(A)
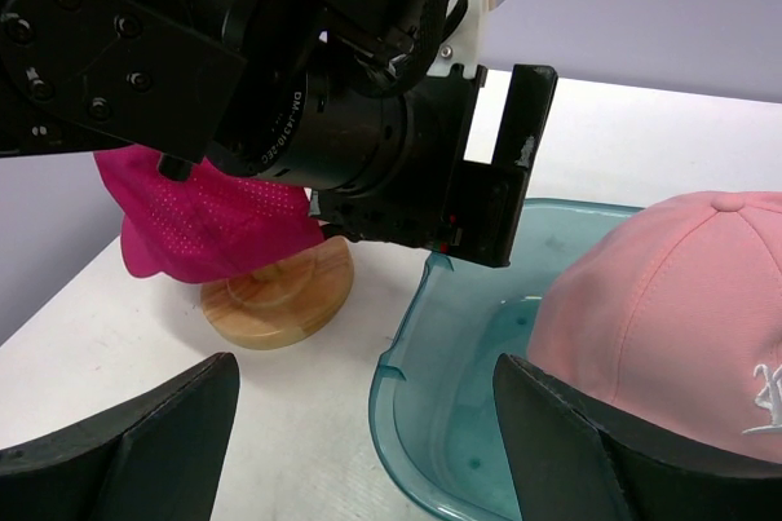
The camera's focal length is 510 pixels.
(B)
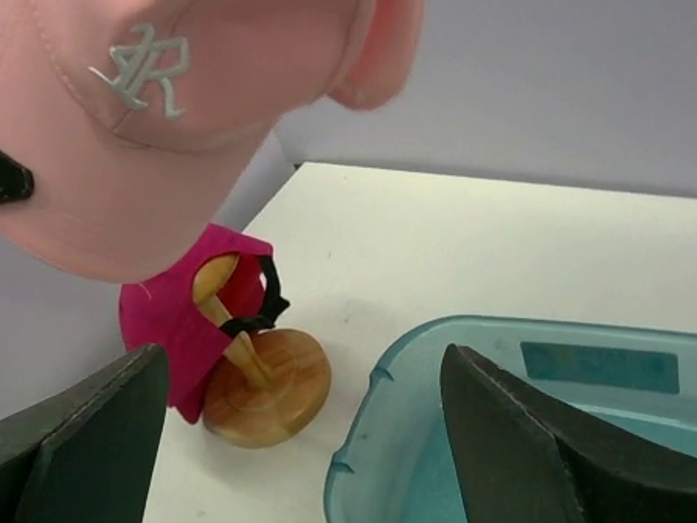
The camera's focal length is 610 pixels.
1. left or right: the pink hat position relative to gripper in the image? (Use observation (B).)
left
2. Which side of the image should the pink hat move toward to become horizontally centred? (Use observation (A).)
left
